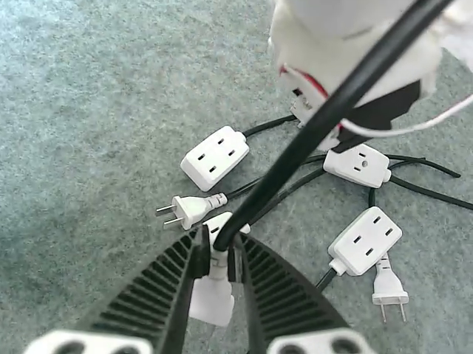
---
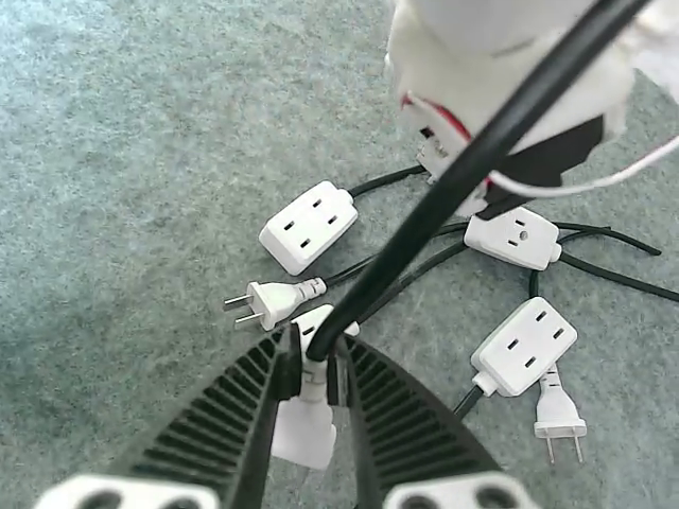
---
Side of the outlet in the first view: right.
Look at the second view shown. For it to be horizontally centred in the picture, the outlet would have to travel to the left.
